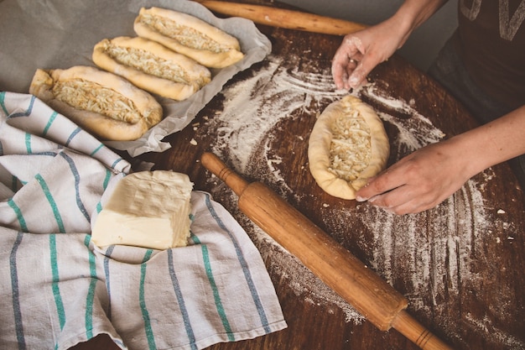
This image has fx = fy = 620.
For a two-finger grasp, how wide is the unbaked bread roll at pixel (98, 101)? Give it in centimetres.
8.7 centimetres
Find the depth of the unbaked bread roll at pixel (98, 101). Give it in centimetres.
87.1 centimetres
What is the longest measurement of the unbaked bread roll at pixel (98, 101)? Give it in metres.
0.185 metres
